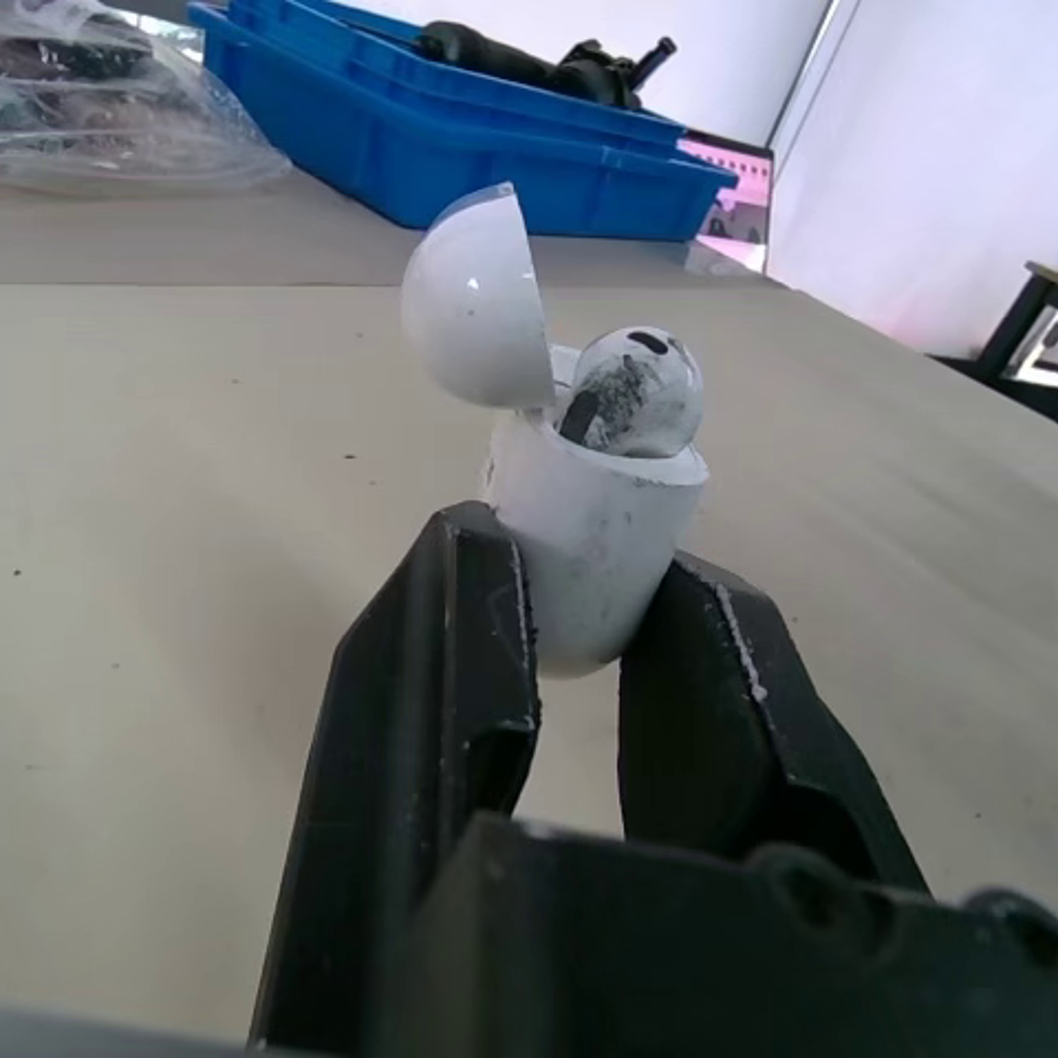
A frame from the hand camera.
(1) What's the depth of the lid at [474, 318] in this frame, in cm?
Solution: Close to 7.5 cm.
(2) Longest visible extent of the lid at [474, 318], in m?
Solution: It's 0.019 m long.
